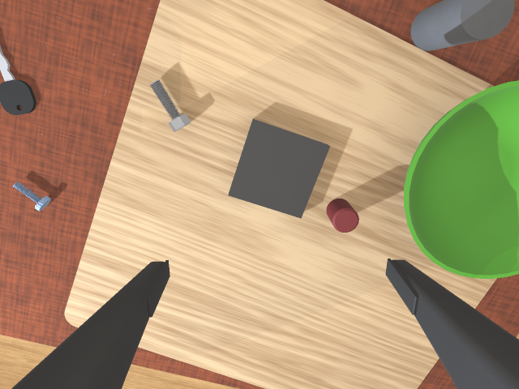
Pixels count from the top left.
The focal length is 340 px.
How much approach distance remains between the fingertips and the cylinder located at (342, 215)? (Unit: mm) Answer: Approximately 82 millimetres
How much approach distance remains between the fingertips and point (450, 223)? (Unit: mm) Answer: Approximately 100 millimetres
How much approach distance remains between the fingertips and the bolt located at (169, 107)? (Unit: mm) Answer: Approximately 99 millimetres
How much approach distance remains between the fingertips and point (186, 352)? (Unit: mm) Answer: Approximately 102 millimetres
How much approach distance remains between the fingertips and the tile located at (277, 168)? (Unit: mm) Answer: Approximately 97 millimetres
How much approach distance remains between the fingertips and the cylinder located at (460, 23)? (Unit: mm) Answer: Approximately 54 millimetres
